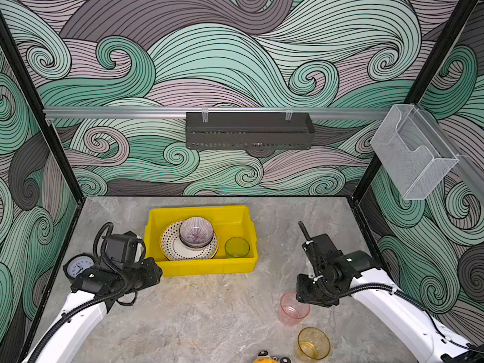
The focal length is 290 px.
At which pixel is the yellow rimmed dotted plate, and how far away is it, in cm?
(172, 247), 102.7 cm
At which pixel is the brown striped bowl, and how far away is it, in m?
(195, 232), 1.025 m
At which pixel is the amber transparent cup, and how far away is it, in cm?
(313, 346), 83.5 cm
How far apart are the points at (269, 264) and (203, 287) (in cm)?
24.8
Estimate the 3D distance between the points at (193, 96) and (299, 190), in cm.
60.2
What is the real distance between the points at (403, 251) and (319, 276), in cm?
58.7
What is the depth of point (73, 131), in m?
1.04
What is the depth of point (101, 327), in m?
0.88
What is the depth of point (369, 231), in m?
1.18
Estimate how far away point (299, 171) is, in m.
1.18
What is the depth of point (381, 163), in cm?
94.9
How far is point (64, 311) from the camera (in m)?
0.49
